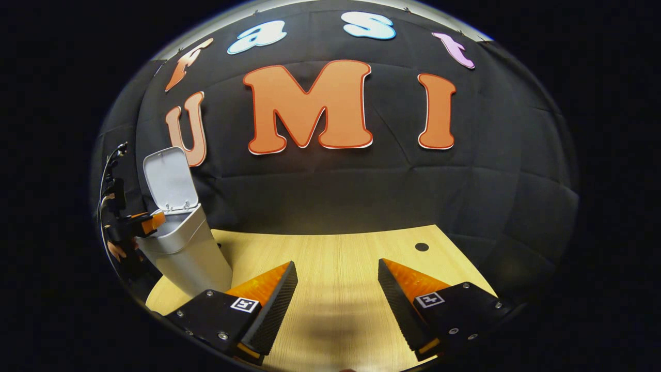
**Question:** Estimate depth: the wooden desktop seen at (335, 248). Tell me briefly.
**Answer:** The wooden desktop seen at (335, 248) is at a depth of 58.9 cm.

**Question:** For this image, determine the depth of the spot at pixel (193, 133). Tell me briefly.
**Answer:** The distance from the camera to the spot at pixel (193, 133) is 42.0 cm.

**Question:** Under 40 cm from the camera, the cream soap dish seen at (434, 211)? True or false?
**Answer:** I can't spot any cream soap dish.

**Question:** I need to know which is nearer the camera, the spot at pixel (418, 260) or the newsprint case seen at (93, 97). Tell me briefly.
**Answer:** I can't see the newsprint case here.

